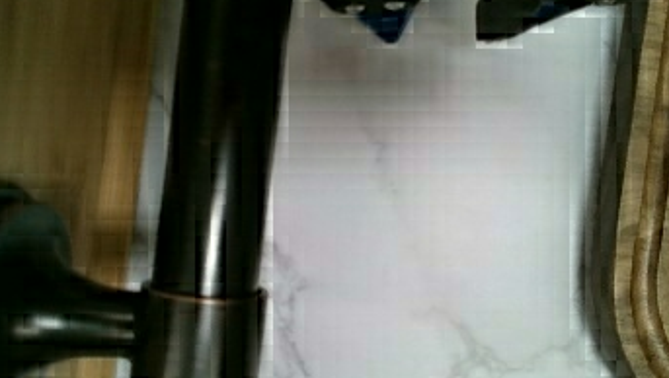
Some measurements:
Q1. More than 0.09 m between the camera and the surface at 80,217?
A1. yep

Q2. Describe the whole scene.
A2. A white surface with faint grey veins fills the middle of the view. On the left, a dark, glossy cylindrical fixture with a side piece stands in front of a brown wooden area, and on the right is the rounded edge of a wooden object. The dark tips of what is probably the gripper poke in at the top.

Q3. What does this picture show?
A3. A close view of a white marbled surface with a dark, shiny metal pipe-like object on the left and a wooden edge on the right.

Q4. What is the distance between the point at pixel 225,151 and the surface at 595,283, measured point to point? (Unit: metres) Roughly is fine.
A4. Best guess: 0.14 m.

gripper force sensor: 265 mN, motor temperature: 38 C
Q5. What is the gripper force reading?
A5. 265 mN

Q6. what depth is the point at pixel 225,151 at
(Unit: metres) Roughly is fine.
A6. 0.11 m.

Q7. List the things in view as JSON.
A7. ["dark shiny cylindrical fixture", "white marbled surface", "wooden object with a rounded edge", "brown wooden area", "dark gripper tips"]

